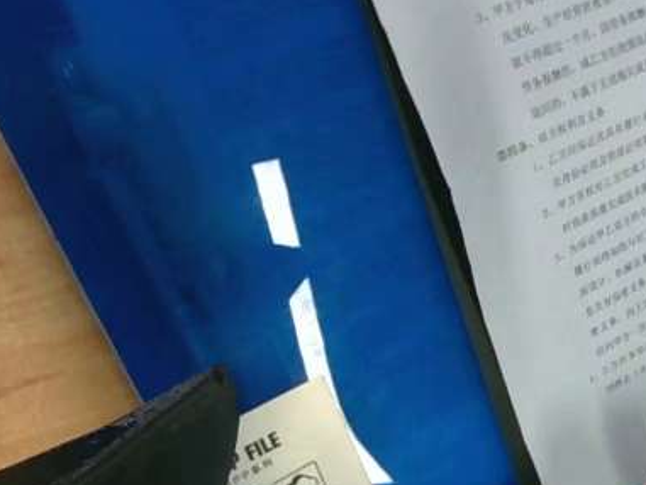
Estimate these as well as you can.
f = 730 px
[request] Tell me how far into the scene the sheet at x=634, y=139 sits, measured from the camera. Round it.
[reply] 26 cm
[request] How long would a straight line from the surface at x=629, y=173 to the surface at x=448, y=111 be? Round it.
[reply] 8 cm
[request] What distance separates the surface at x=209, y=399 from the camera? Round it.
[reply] 14 cm
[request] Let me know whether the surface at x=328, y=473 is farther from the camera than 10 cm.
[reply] yes
